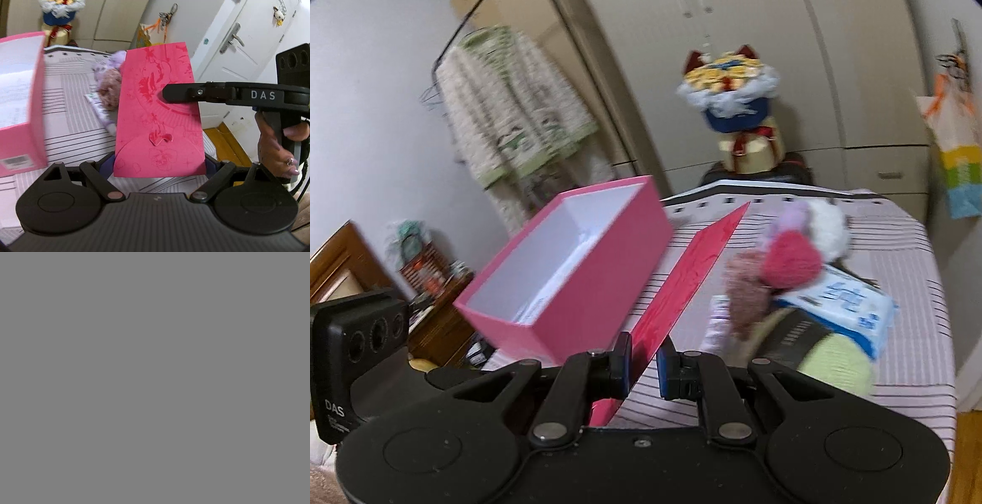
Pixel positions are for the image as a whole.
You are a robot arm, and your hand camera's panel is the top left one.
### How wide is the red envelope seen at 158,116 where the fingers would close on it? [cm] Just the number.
8.1

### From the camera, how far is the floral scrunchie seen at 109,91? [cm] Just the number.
28.8

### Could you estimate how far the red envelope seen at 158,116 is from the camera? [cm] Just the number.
13.7

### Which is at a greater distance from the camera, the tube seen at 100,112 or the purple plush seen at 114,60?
purple plush

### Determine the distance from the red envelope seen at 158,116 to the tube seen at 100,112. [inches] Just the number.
7.3

